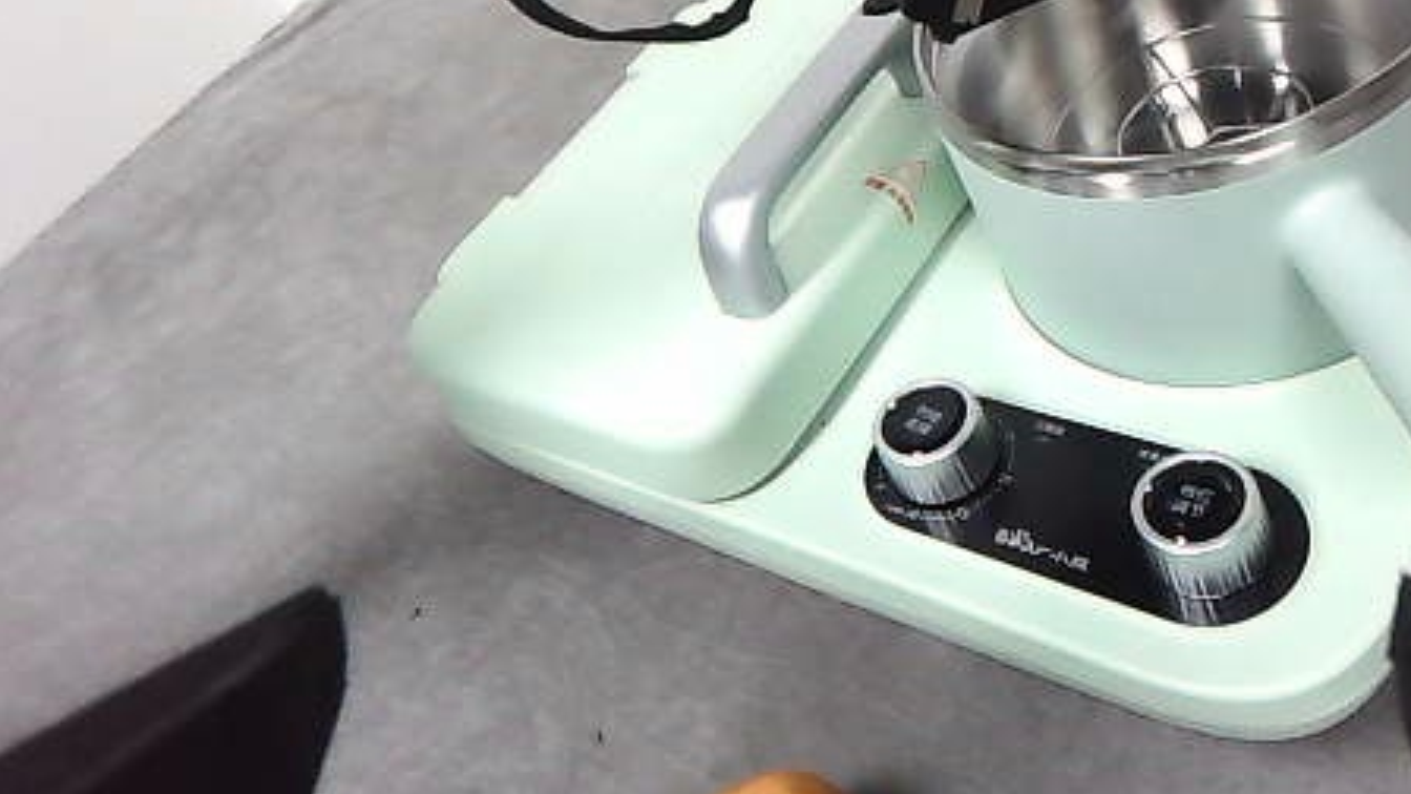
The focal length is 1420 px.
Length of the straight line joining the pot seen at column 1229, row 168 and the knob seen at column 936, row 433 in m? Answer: approximately 0.119 meters
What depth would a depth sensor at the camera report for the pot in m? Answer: approximately 0.351 meters
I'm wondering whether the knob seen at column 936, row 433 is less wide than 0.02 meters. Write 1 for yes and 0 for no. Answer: 0
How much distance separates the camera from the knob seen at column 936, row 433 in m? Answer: approximately 0.415 meters
